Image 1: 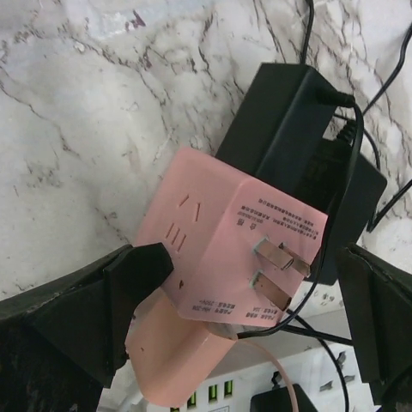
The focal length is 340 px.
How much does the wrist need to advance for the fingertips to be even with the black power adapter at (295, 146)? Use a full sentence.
In the pointing direction, the distance still to close between the jaws and the black power adapter at (295, 146) is 0.031 meters.
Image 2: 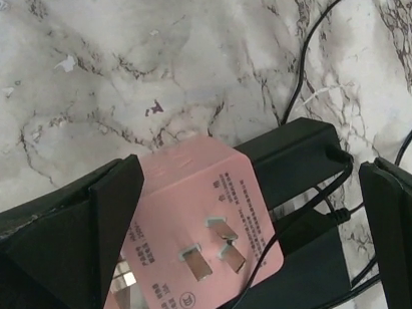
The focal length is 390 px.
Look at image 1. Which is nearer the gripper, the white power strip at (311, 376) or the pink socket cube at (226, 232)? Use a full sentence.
If you compare the pink socket cube at (226, 232) and the white power strip at (311, 376), the one nearest the gripper jaws is the pink socket cube.
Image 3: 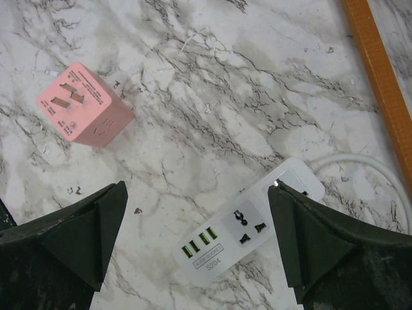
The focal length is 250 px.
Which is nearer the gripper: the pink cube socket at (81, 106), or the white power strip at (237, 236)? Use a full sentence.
The hand is nearer to either the pink cube socket at (81, 106) or the white power strip at (237, 236), and that one is the white power strip.
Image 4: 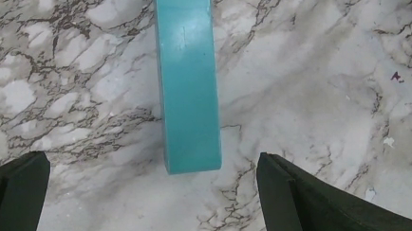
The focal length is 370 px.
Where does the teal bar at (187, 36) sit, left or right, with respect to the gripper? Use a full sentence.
With the gripper as reference, the teal bar at (187, 36) sits to the right.
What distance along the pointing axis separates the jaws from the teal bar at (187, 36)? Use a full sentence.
The gripper's remaining advance to be level with the teal bar at (187, 36) is 0.087 meters.
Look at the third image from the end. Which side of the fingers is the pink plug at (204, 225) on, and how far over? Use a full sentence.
For the fingers to line up with the pink plug at (204, 225), the hand should shift 0.019 meters left.
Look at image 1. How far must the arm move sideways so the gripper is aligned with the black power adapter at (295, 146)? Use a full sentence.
Seen from the wrist camera, the black power adapter at (295, 146) is offset from the fingertips by 0.023 meters right.
